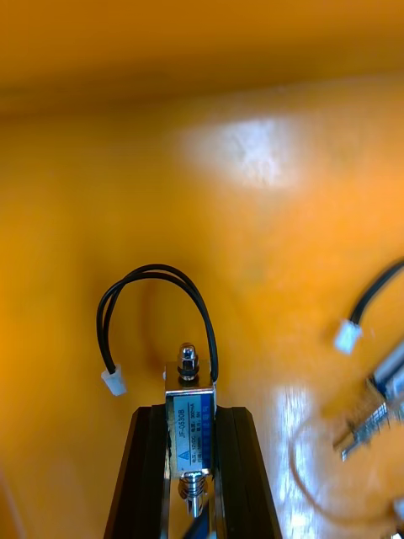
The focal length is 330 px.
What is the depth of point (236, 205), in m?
0.101
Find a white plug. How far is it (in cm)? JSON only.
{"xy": [348, 333], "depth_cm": 11.0}
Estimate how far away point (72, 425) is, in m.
0.123
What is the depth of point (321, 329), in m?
0.110
